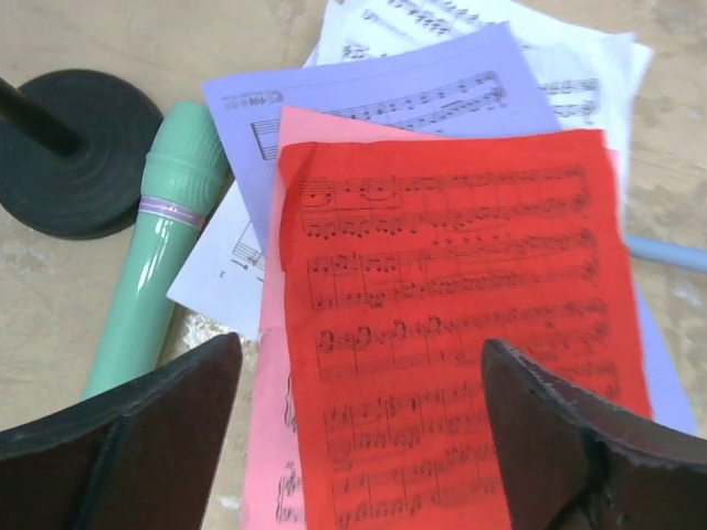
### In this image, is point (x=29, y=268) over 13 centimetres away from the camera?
yes

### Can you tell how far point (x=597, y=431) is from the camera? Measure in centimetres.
About 7.4 centimetres.

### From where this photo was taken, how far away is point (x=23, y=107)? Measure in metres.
I'd estimate 0.251 metres.

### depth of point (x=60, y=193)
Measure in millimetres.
Looks like 298 millimetres.

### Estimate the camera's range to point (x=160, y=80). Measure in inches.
The depth is 12.9 inches.

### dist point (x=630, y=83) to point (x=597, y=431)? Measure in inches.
Roughly 12.7 inches in a straight line.

